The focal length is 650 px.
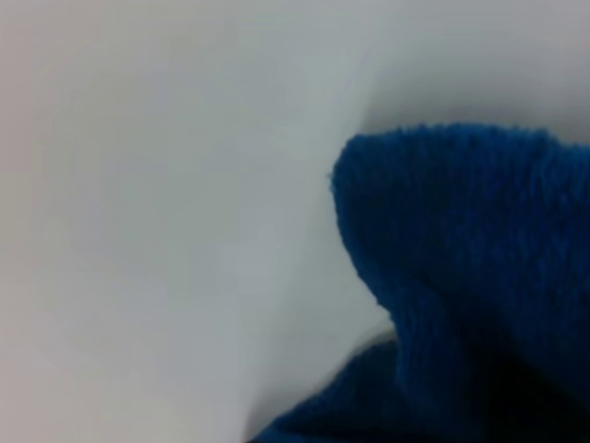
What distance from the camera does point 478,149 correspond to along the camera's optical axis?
11.4cm

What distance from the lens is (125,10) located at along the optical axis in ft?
0.445

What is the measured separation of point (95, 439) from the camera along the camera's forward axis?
14.2cm

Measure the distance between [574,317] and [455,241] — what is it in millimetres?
23

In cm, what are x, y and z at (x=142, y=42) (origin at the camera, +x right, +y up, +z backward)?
(-3.1, 3.7, -13.5)

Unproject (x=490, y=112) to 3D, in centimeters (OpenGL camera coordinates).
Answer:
(3.7, 2.0, -12.3)

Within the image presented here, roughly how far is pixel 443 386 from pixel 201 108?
0.072 m

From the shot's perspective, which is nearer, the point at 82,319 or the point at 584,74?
the point at 584,74

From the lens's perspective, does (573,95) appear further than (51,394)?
No

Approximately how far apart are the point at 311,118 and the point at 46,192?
0.059 metres

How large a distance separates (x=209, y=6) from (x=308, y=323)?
6.7 centimetres

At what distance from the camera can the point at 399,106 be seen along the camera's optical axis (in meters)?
0.126

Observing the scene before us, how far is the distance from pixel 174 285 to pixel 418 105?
6.1cm

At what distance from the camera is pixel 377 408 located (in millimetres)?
127

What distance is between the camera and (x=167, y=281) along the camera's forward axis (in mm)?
137

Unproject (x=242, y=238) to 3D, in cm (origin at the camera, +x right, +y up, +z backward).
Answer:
(-1.1, -0.3, -13.3)

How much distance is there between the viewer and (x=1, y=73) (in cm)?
14.2

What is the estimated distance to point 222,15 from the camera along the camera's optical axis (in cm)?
13.2

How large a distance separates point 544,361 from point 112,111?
3.82 inches

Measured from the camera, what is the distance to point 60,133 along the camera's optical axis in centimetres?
14.0
